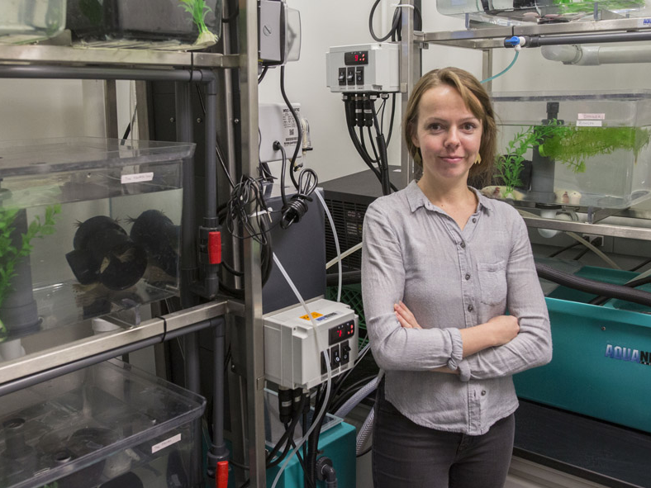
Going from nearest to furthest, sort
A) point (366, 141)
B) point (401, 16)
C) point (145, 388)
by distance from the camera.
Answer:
point (145, 388) < point (401, 16) < point (366, 141)

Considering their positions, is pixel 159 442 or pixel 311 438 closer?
pixel 159 442

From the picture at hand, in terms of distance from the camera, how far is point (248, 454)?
5.63ft

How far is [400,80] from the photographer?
2031mm

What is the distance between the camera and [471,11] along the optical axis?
6.23 ft

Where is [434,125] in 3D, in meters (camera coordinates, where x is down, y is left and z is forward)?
(-0.26, -0.24, 1.45)

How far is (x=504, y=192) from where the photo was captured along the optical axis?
6.46ft

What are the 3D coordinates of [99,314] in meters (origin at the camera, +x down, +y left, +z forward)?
(0.15, 0.47, 1.40)

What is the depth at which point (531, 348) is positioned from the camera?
4.74 feet

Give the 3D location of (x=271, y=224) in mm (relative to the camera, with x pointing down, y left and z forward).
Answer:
(-49, 134, 1655)

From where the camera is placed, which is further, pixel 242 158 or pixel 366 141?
pixel 366 141

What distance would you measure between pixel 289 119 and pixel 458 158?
1.79 ft

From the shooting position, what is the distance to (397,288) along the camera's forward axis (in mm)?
1434

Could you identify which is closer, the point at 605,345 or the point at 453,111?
the point at 453,111

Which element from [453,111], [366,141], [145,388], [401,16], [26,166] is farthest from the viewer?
[366,141]

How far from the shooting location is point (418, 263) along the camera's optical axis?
145cm

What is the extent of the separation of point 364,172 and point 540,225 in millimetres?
981

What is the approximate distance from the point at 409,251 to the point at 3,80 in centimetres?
113

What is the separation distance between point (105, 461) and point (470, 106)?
1.10 metres

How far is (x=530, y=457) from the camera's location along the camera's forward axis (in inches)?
69.2

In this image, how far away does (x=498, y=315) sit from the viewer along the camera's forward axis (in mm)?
1502

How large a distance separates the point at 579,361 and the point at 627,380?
0.13 m

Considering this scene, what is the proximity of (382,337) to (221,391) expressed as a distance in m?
0.48
